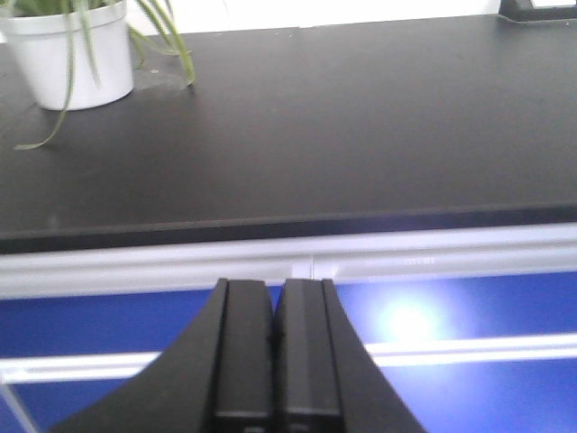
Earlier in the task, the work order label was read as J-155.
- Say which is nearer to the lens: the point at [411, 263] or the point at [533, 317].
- the point at [411, 263]
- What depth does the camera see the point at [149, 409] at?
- 6.9 centimeters
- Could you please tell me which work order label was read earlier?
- J-155
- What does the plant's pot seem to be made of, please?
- Possibly ceramic or plastic
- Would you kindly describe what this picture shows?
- A dark, flat surface with a pale edge holds a white pot with trailing green leaves, with blue panels below and dark gripper fingers in the foreground.
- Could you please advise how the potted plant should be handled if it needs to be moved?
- Hold it by its pot and keep it upright, taking care not to snag the trailing leaves.
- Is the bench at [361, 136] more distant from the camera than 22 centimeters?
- yep
